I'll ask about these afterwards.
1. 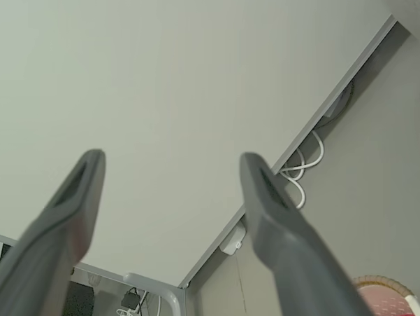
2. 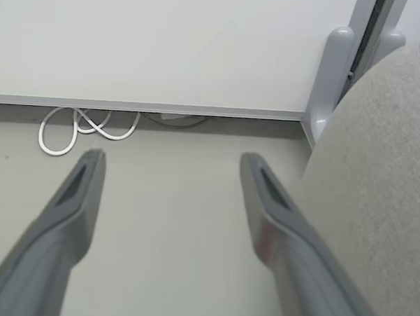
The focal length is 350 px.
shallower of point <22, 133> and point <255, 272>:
point <255, 272>
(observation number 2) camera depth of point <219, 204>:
571 millimetres
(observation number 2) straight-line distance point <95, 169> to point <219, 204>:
485 millimetres
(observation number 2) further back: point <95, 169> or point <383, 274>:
point <383, 274>
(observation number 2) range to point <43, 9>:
505 millimetres
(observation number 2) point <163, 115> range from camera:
714 millimetres
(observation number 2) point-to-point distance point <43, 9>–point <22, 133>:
264 millimetres
